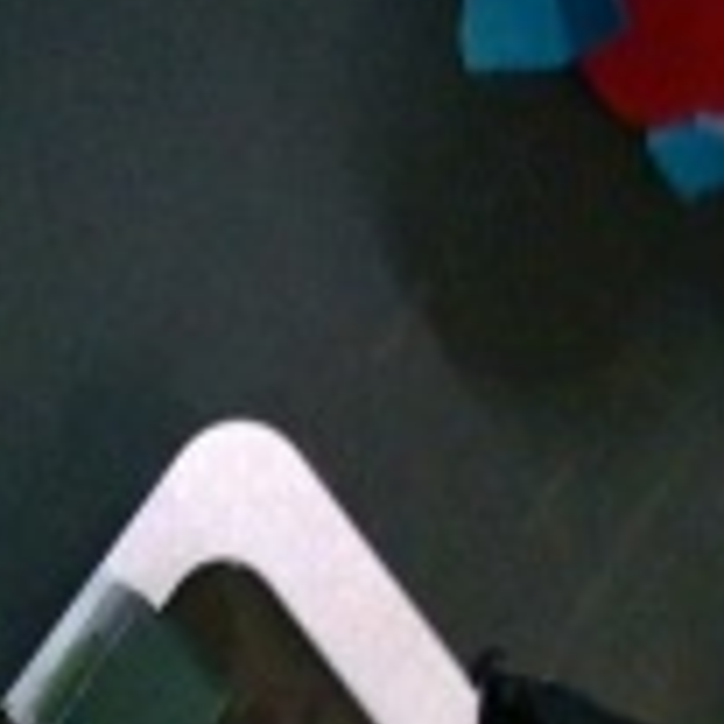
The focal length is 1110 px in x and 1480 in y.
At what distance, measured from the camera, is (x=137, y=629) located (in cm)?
19.4

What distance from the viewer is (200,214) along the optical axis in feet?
0.913

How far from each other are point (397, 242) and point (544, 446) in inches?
2.25

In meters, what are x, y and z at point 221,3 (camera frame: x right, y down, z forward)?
(-0.036, -0.066, 0.284)

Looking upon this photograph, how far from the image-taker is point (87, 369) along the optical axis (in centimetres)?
26.6

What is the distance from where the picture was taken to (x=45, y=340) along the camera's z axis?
263 mm

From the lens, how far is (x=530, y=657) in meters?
0.298

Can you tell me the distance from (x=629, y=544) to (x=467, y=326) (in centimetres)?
6.4

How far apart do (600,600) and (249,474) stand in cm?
11.4

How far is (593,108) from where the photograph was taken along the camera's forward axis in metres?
0.316

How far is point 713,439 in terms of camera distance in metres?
0.321

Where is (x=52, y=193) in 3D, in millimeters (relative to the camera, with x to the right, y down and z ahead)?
(-75, -31, 267)

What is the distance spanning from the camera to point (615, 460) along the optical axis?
1.019 feet

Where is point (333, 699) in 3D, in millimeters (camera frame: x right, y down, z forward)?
(-6, 57, 245)

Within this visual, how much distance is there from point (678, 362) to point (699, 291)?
0.016 m

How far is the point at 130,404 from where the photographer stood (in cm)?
26.9
